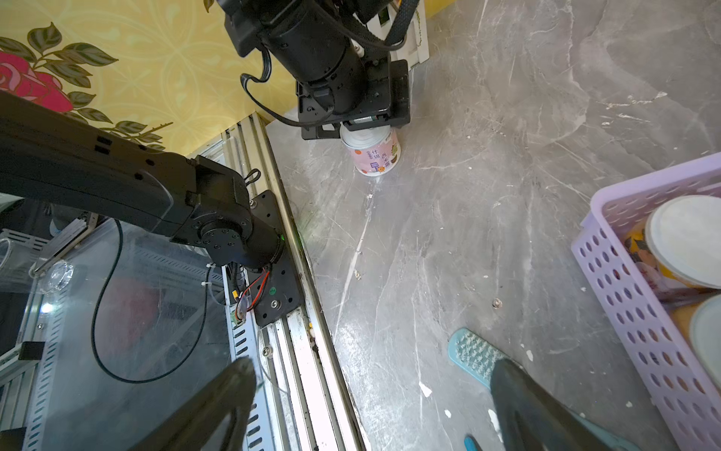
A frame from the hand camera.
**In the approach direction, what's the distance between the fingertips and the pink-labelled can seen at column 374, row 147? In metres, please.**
roughly 0.280 m

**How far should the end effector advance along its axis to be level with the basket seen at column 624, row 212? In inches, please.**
roughly 5.7 in

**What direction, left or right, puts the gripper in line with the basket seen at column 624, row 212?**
right

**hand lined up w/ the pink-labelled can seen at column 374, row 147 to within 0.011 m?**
no

